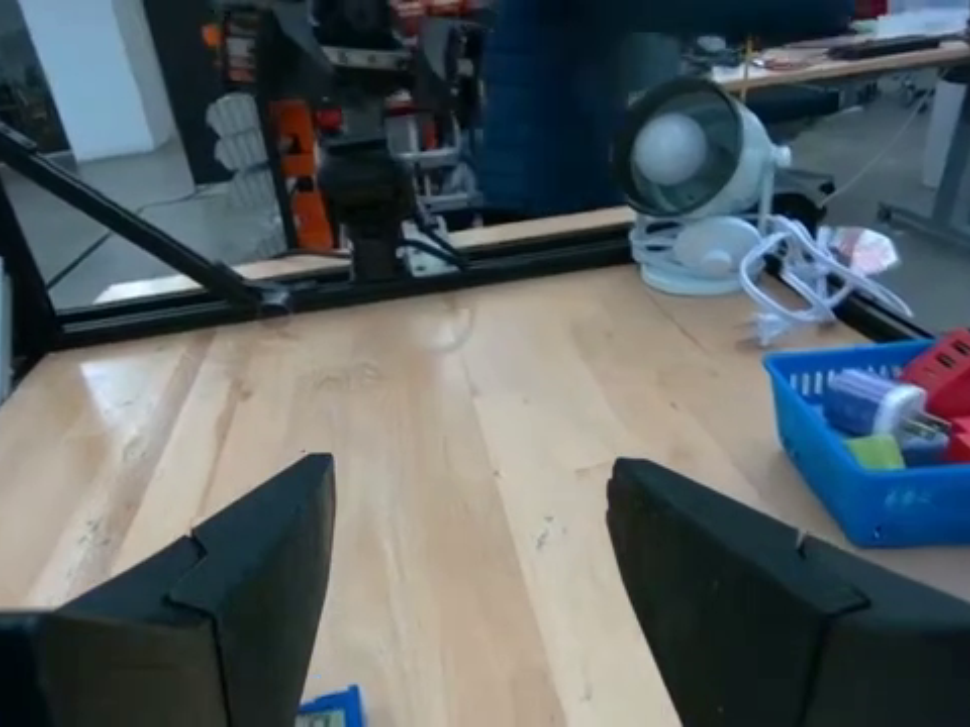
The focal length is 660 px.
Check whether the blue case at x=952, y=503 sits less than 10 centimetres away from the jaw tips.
no
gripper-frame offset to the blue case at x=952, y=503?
right 24.0 centimetres; down 10.9 centimetres; forward 15.9 centimetres
